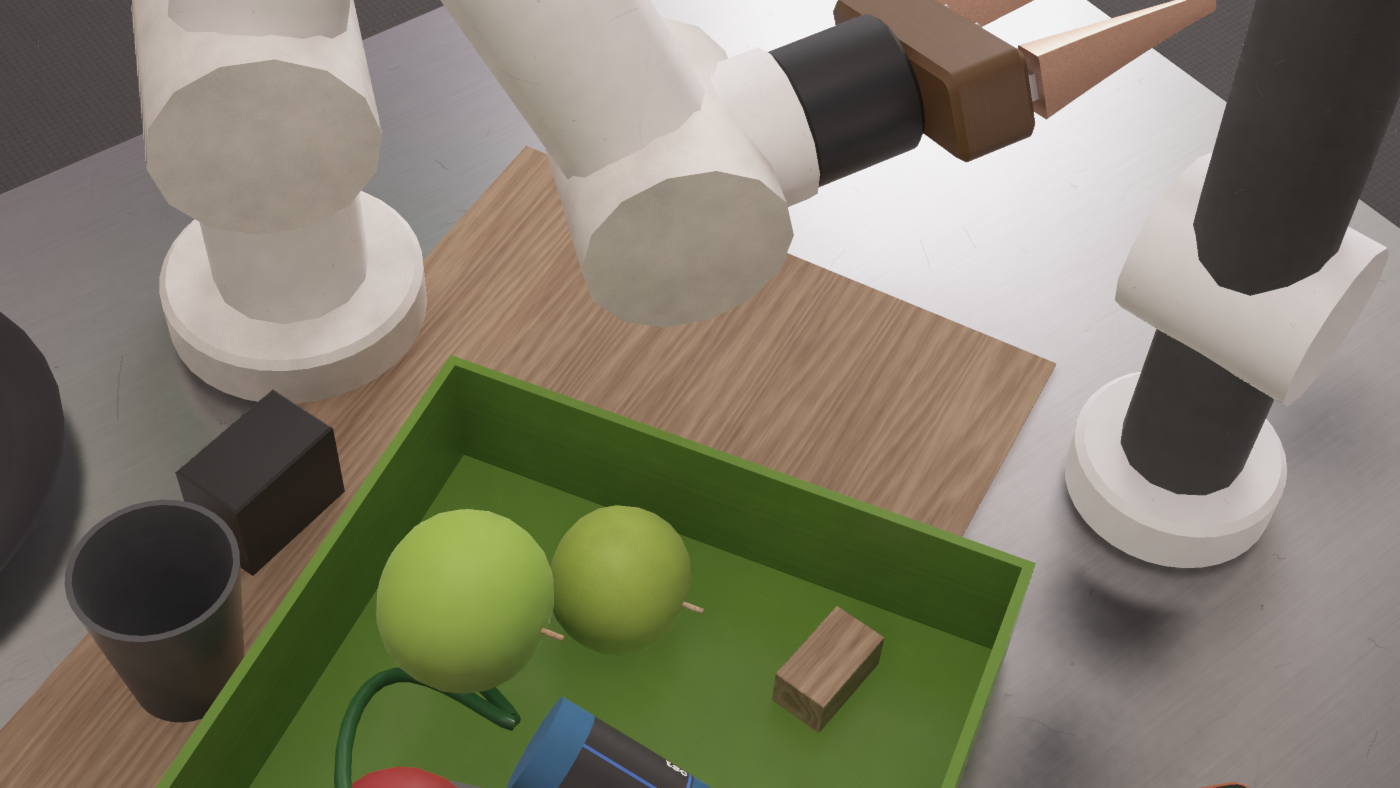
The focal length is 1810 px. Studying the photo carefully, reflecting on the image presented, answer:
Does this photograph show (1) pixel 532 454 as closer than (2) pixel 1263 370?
No

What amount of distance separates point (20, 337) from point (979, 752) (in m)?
0.54

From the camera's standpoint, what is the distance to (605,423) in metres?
0.87

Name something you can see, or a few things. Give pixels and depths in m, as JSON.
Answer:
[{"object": "block", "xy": [266, 477], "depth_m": 0.863}]

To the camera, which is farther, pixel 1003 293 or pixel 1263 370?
pixel 1003 293

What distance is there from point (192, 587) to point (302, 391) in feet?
0.46

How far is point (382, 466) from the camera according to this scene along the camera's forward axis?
2.770 ft

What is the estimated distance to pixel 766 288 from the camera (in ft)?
3.38

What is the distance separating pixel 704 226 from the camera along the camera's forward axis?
875 mm

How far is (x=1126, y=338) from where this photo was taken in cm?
101.8

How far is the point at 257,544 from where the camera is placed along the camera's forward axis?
87.9 centimetres

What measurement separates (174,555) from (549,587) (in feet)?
0.60

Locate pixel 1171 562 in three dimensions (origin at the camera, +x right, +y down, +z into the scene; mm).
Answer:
(238, 85, 912)

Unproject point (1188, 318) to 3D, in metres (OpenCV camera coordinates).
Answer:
(0.219, -0.034, 0.811)

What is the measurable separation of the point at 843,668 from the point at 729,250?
21.2 centimetres

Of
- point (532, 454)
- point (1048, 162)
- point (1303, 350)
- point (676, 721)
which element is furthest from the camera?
point (1048, 162)

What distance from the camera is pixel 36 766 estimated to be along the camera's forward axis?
0.82 m

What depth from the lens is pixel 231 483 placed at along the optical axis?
0.86 metres
